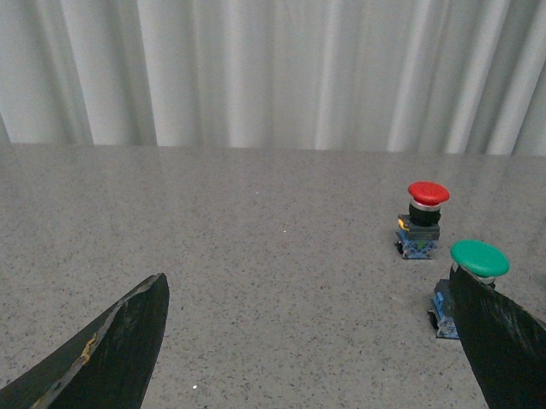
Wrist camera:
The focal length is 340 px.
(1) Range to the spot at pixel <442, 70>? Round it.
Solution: That's 61 cm.
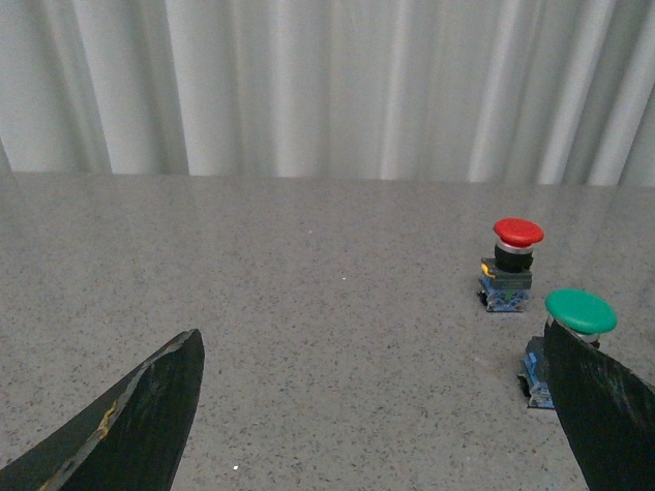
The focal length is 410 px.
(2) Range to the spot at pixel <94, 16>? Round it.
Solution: That's 56 cm.
